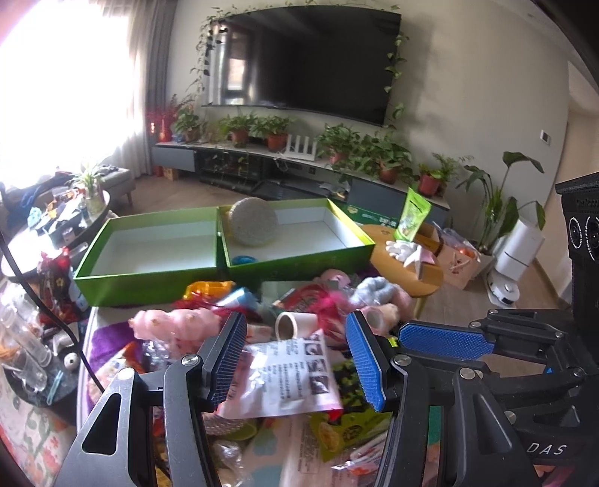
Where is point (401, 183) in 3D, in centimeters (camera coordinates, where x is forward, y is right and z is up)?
(137.1, 68.4, 48.2)

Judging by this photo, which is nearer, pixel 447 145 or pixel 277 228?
pixel 277 228

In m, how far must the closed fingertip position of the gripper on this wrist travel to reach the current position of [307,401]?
0.085

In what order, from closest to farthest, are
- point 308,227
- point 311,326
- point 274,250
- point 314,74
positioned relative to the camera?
point 311,326 < point 274,250 < point 308,227 < point 314,74

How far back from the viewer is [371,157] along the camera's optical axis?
51.16 inches

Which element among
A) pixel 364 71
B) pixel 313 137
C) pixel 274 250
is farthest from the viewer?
pixel 313 137

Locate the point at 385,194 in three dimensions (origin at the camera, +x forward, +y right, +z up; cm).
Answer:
(136.5, 56.1, 39.5)

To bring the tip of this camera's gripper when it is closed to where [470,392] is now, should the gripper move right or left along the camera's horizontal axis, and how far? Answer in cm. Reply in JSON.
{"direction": "right", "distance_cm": 5.7}

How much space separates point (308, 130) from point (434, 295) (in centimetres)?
143.9

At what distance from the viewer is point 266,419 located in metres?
0.214

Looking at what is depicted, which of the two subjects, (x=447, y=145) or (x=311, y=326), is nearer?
(x=311, y=326)

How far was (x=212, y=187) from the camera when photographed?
1.988 metres

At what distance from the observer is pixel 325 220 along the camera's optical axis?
1.957 feet

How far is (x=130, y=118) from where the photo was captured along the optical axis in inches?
65.22

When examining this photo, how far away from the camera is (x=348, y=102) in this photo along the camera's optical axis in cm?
130.4

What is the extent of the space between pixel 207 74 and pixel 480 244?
8.746ft

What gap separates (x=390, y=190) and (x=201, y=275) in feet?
4.357

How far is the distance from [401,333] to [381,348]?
0.146 feet

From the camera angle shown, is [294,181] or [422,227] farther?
[294,181]

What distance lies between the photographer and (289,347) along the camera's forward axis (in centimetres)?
20.1

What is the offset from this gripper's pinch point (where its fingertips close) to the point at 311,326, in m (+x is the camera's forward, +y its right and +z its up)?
(0.120, 0.016, -0.043)

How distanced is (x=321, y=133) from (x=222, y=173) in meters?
0.892

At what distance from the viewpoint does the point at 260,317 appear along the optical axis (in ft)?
0.986

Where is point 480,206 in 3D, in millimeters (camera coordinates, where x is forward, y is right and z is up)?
(1276, 1338, 360)

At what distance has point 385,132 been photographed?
53.30 inches

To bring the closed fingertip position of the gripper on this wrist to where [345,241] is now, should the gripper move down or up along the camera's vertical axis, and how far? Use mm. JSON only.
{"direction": "up", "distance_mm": 68}

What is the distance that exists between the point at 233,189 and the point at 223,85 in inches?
38.85
